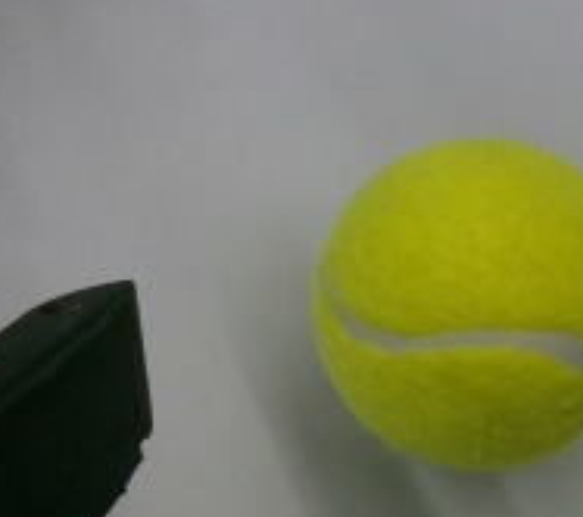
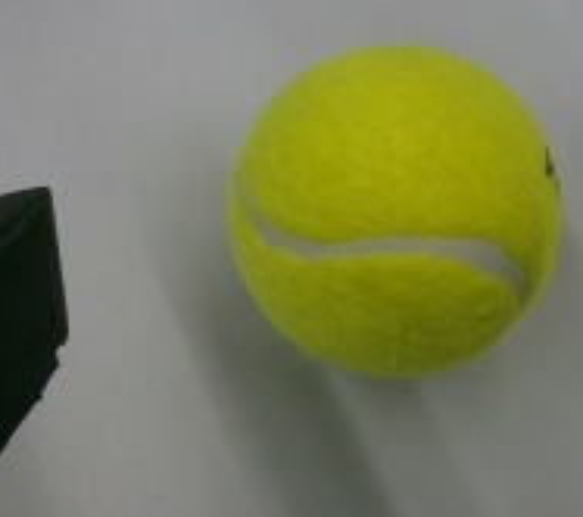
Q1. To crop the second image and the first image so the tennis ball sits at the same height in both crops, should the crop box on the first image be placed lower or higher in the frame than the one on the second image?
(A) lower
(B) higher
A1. (A)

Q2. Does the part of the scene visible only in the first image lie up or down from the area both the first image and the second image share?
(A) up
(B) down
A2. (A)

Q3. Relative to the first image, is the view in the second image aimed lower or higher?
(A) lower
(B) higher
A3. (A)

